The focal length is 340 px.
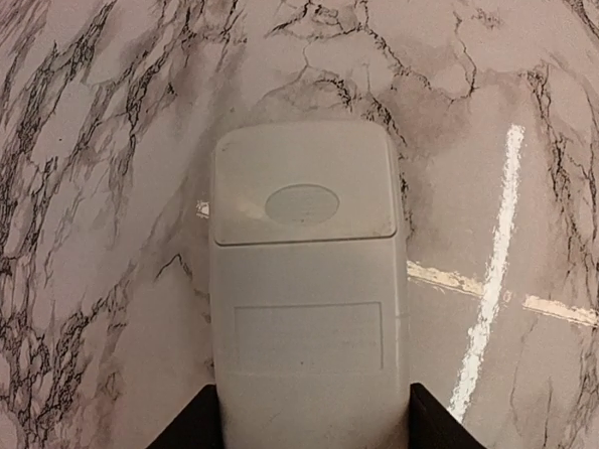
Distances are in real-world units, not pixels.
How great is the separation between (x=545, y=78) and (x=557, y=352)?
0.13 meters

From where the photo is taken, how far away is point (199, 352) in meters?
0.13

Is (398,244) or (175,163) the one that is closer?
(398,244)

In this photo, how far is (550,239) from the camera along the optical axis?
115 mm

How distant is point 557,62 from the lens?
0.419 feet

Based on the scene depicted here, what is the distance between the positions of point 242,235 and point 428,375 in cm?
8.7

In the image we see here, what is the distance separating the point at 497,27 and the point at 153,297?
212 mm

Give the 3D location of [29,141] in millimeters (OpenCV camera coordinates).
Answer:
(-172, -53, 165)

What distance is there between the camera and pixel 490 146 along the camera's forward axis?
0.13 m

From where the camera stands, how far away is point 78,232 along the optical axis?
146mm

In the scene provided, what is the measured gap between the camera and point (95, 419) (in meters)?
0.13

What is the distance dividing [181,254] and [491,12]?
197 mm

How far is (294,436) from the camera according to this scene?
3.03 inches

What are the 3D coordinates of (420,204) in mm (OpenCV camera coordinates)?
(47, -8, 126)

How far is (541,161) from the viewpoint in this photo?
121 millimetres

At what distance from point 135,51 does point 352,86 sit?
0.414 ft

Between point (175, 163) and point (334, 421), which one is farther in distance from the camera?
point (175, 163)

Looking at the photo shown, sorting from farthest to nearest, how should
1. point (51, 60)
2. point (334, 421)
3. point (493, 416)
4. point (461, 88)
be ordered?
point (51, 60), point (461, 88), point (493, 416), point (334, 421)

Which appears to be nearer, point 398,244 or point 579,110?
point 398,244

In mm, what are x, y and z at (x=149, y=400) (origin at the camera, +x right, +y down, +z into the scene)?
(-67, 77, 126)

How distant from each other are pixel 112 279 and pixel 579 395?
8.53 inches

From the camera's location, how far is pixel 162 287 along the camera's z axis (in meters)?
0.13

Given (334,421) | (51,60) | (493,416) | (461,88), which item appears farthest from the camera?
(51,60)
